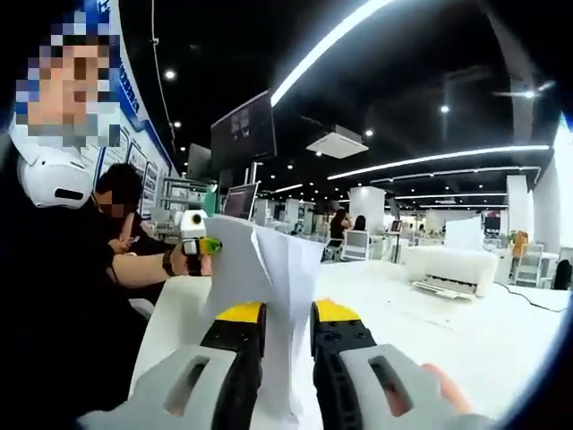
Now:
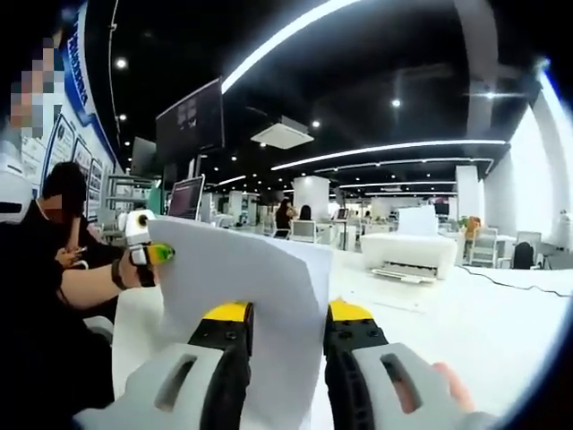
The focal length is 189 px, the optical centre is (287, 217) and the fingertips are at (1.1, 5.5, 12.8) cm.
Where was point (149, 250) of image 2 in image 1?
[200, 242]
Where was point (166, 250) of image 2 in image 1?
[215, 243]
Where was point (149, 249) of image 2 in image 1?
[201, 241]
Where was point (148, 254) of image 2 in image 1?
[199, 246]
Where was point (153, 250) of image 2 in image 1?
[203, 242]
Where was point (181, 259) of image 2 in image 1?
[225, 250]
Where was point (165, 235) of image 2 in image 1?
[214, 230]
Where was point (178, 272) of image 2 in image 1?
[224, 264]
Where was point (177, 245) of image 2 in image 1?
[224, 238]
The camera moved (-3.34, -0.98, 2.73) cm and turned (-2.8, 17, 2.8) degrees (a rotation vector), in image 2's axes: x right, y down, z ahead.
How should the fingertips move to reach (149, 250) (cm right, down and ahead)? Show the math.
In image 1: (200, 242)
Lens distortion: too large to triangulate
Depth ~ 23.1 cm
Right of the camera ~ -21.1 cm
Down from the camera ~ 5.1 cm
From the fingertips = (right, down, depth) - fingertips = (-21.1, 5.1, 23.1) - (1.1, 5.5, 12.8) = (-22.2, -0.4, 10.3) cm
Is that point where the fingertips would close? no
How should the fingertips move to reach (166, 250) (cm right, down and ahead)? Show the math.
In image 1: (215, 243)
Lens distortion: too large to triangulate
Depth ~ 22.0 cm
Right of the camera ~ -16.6 cm
Down from the camera ~ 4.6 cm
From the fingertips = (right, down, depth) - fingertips = (-16.6, 4.6, 22.0) - (1.1, 5.5, 12.8) = (-17.7, -0.9, 9.2) cm
Is that point where the fingertips would close? no
